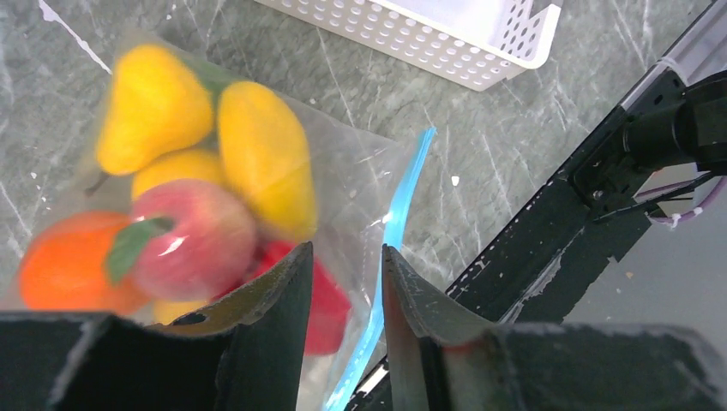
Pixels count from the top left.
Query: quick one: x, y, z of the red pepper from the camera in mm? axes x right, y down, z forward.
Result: [-27, 61, 243]
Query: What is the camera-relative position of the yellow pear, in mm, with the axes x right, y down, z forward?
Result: [-126, -61, 222]
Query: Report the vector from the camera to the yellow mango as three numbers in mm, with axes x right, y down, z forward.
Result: [-64, -25, 236]
